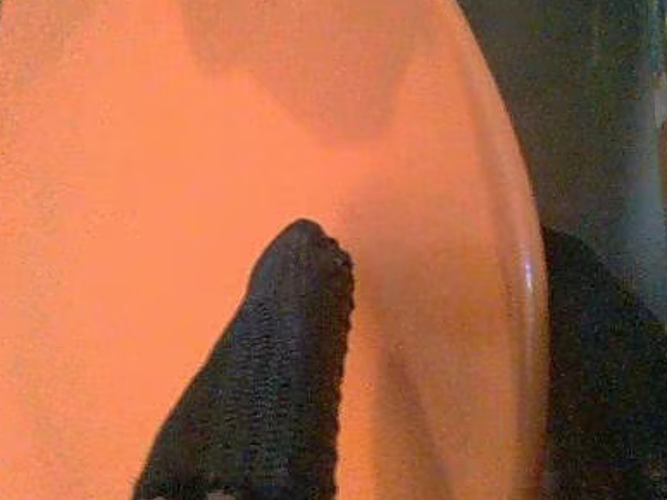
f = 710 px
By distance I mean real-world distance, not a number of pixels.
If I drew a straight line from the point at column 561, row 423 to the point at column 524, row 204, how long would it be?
The distance is about 2.4 centimeters.
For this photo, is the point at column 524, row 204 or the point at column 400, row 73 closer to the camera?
The point at column 524, row 204 is closest.
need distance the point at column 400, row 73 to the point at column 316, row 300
My estimate is 3.8 centimeters.
